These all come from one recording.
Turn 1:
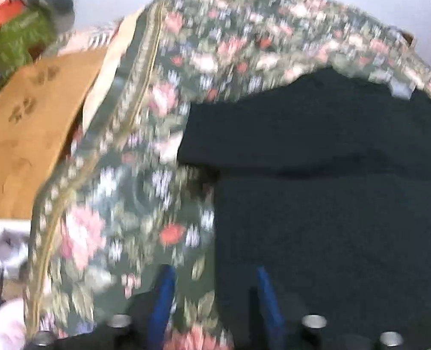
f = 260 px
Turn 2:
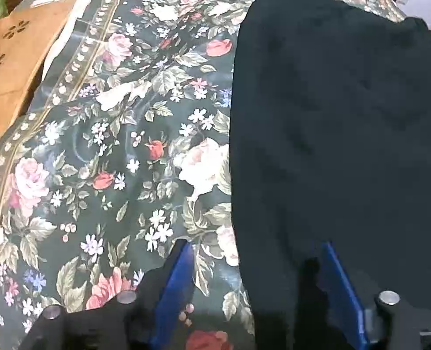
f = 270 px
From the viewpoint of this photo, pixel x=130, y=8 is 16.5in away.
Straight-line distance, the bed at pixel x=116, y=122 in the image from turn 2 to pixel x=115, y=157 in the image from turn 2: 1.7in.
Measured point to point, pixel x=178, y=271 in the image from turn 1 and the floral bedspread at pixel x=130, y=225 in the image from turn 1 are 2.7in apart.
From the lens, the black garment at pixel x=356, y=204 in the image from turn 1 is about 6.7in away.
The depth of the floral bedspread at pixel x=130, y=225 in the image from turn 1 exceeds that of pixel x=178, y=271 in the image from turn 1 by 1.4in.
